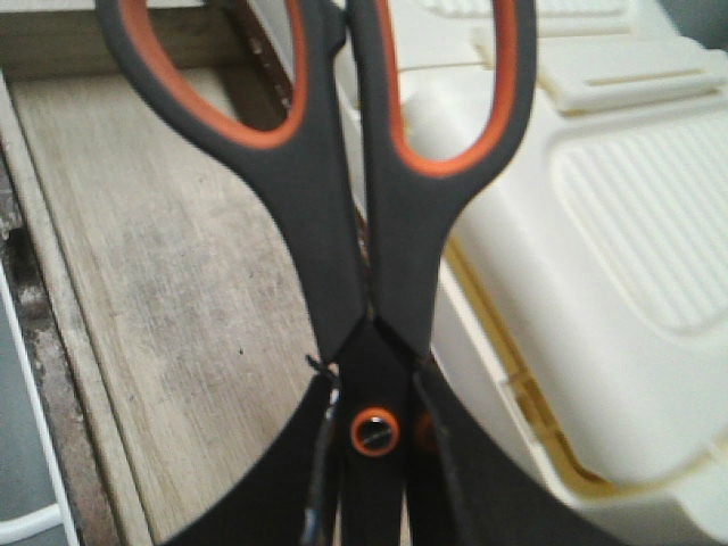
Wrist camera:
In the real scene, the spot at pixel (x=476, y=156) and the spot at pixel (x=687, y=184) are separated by 18.8 centimetres, point to point.
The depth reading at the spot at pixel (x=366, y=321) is 10.3 centimetres.
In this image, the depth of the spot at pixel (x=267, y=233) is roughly 32.2 centimetres.
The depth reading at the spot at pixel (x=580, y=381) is 17.1 centimetres.
